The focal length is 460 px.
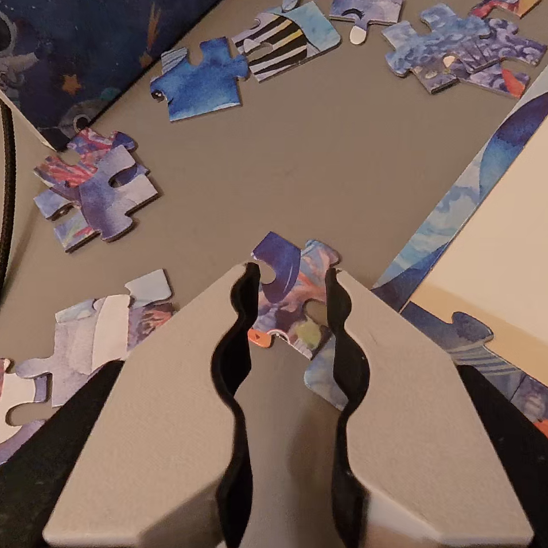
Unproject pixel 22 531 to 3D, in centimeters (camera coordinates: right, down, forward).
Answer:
(-3.5, 3.6, 6.3)

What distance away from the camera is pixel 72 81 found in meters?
0.223

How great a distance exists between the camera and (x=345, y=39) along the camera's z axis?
238mm

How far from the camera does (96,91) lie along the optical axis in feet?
0.762

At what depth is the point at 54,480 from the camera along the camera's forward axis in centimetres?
7.0

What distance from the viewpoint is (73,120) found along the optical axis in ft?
0.753

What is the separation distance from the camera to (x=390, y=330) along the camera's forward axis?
103 mm

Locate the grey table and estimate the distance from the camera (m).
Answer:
[286,157], 0.210 m

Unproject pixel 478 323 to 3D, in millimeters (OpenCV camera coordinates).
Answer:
(75, 19, 162)

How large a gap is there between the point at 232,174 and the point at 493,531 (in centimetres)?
17.7

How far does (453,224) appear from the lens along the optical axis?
0.182 metres

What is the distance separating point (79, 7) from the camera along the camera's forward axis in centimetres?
21.3
